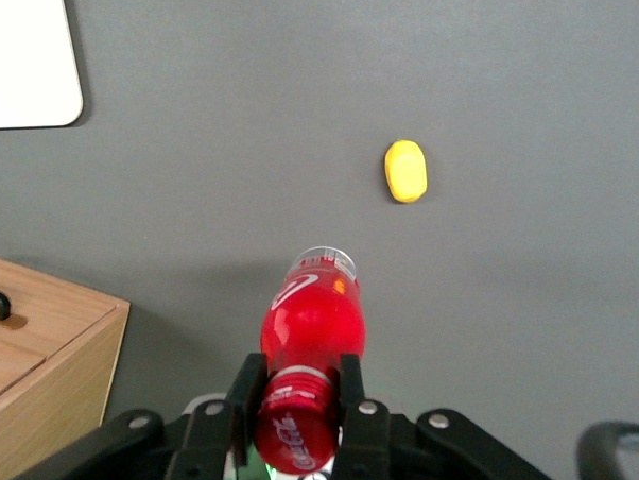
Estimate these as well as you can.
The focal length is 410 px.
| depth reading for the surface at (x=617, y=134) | 53.5 cm |
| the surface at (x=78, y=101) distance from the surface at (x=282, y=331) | 53.1 cm |
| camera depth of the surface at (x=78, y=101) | 54.5 cm |
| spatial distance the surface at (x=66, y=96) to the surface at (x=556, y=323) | 77.4 cm |
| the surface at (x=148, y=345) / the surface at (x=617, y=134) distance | 74.9 cm |
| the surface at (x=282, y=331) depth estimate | 17.6 cm |
